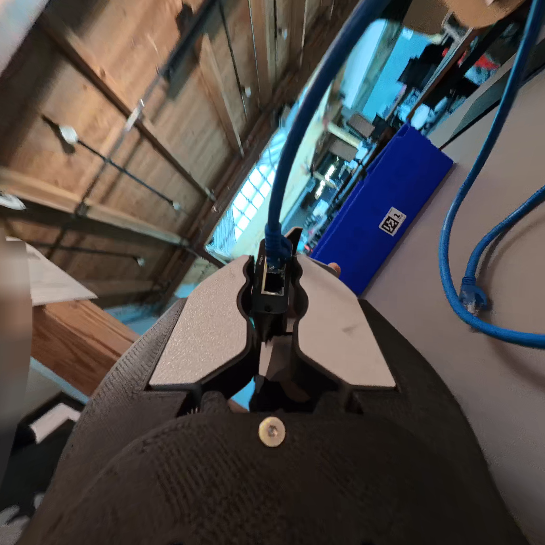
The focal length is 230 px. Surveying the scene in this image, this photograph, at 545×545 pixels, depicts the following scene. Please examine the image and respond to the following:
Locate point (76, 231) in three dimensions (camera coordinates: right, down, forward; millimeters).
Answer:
(-2584, -541, 3014)

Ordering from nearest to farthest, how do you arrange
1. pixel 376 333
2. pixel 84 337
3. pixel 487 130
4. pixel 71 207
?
pixel 376 333 → pixel 487 130 → pixel 84 337 → pixel 71 207

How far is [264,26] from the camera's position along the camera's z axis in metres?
3.556

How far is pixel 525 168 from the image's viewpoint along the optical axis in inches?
8.37

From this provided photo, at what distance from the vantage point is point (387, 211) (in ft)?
1.257

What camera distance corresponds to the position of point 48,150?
7.385 feet

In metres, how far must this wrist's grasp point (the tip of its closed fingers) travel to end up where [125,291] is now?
4.973

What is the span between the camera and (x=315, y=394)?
0.072 metres

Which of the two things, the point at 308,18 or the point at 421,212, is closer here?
the point at 421,212

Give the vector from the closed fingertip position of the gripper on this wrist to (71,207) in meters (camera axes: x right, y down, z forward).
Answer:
(-2.161, -0.687, 2.316)

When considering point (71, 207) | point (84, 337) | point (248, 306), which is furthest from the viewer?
point (71, 207)

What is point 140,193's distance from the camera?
3640mm

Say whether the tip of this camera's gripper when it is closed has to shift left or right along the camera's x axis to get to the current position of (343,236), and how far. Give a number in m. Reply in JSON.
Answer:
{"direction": "right", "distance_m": 0.119}

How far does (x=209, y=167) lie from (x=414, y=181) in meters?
5.266

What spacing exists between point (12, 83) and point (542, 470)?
3.161m

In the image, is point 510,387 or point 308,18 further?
point 308,18

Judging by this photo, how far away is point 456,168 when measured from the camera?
0.354 m

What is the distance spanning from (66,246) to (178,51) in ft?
8.807

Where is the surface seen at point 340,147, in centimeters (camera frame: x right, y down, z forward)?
(82.7, -151.5, 277.0)

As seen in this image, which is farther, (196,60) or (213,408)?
(196,60)

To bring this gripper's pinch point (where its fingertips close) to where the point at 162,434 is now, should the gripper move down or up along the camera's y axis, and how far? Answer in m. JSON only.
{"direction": "down", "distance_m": 0.043}

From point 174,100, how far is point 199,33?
3.142 ft

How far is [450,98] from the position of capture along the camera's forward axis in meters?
3.693

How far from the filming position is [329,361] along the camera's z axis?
69 millimetres

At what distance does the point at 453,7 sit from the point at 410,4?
5.726ft

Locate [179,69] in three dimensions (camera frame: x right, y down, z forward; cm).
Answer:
(-122.6, -266.3, 300.7)

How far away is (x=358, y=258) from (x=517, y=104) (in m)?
0.277
